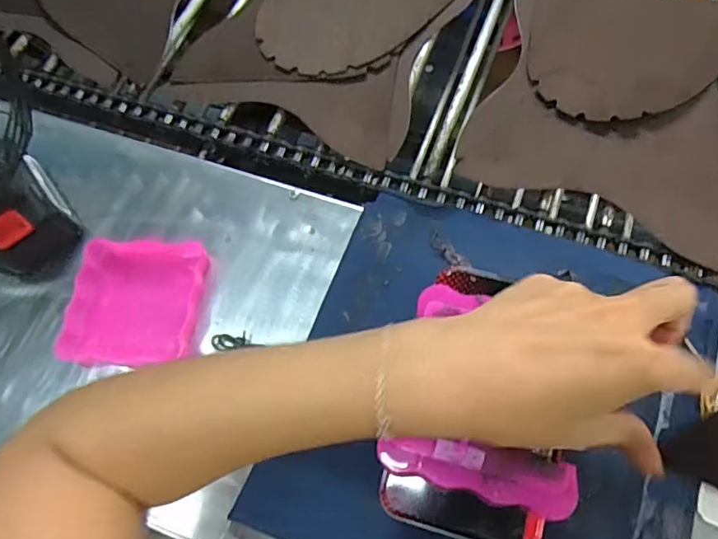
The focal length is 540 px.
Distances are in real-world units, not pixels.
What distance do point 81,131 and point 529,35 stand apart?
1.559 ft

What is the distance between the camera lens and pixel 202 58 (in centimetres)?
61.1

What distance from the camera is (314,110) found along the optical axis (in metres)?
0.565

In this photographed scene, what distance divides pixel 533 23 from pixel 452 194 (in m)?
0.226

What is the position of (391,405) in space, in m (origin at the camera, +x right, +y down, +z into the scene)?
(0.014, 0.054, 0.220)

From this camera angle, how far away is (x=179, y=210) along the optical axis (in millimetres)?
527

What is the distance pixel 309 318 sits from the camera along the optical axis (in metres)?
0.469

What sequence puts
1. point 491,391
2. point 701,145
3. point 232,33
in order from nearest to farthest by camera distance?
point 491,391
point 701,145
point 232,33

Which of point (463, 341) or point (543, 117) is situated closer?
point (463, 341)

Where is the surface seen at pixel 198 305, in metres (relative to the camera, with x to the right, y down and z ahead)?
(-0.135, 0.030, 0.481)

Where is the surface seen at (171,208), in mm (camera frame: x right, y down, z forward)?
(-175, -58, 531)

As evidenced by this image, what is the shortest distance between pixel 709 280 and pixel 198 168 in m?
0.482

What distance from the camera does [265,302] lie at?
48.2 centimetres

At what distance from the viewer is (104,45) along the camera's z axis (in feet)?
2.069

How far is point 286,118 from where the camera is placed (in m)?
0.571

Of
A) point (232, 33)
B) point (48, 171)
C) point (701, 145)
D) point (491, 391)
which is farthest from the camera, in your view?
point (232, 33)

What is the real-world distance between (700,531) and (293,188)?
42.4cm

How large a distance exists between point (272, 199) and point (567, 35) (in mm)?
356

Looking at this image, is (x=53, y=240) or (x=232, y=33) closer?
(x=53, y=240)

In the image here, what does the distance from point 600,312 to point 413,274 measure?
24.3 cm

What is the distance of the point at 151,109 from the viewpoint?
1.960 feet

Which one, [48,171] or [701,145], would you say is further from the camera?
[48,171]

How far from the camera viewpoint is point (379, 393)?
0.731ft
